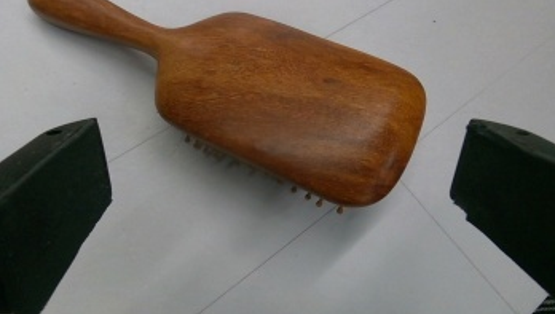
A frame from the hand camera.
Distance of the surface at (x=23, y=90) from the lens? Answer: about 19.3 centimetres
How far is the hairbrush at (x=279, y=101) from the surface at (x=471, y=11)? Answer: about 19.8 centimetres
What's the length of the vector from the surface at (x=503, y=74) to the surface at (x=405, y=278)? Answer: about 16.4 centimetres
Pick the nearer of the hairbrush at (x=279, y=101) and the surface at (x=471, y=11). Answer: the hairbrush at (x=279, y=101)
Along the viewing direction, how far away is the surface at (x=503, y=74)? Answer: about 25.1 centimetres
What's the range from the camera to the surface at (x=32, y=302)? Answer: about 6.3 centimetres
So how far away from us is the surface at (x=405, y=278) in this picture? Answer: about 18.9 centimetres
